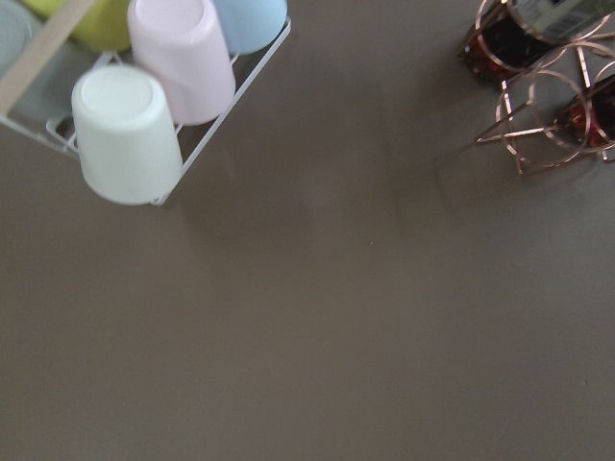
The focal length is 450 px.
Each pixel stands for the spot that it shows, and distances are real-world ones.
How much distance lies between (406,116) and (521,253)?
195mm

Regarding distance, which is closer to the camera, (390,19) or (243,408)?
(243,408)

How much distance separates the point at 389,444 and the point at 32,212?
1.528ft

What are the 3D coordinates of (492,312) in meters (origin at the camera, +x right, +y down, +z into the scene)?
(0.197, 0.085, 0.478)

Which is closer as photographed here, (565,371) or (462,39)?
(565,371)

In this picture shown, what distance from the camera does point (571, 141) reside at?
0.495 metres

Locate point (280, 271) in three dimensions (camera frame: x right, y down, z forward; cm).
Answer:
(-3.1, 4.2, 48.9)

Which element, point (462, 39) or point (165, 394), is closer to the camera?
point (165, 394)

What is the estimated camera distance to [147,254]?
49.5 centimetres

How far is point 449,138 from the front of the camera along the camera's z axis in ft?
1.642

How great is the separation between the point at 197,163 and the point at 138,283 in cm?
14.8

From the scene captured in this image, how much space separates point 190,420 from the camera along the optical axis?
1.550 ft

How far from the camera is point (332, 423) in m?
0.469

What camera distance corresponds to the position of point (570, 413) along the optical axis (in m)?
0.465

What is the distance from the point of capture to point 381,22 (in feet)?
1.701

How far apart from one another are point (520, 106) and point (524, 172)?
76mm

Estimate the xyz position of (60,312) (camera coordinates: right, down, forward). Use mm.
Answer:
(-272, 87, 489)

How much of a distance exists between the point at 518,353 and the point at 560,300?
0.074 meters

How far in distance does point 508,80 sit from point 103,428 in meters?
0.584

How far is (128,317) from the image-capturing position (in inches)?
19.16

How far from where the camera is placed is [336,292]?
485 millimetres
